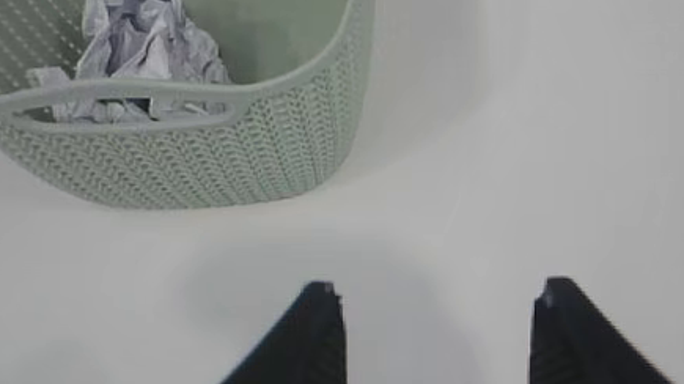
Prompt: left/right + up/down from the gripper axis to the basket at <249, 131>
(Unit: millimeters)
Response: left 60 and down 33

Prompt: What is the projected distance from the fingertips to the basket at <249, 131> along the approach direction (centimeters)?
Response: 14.3

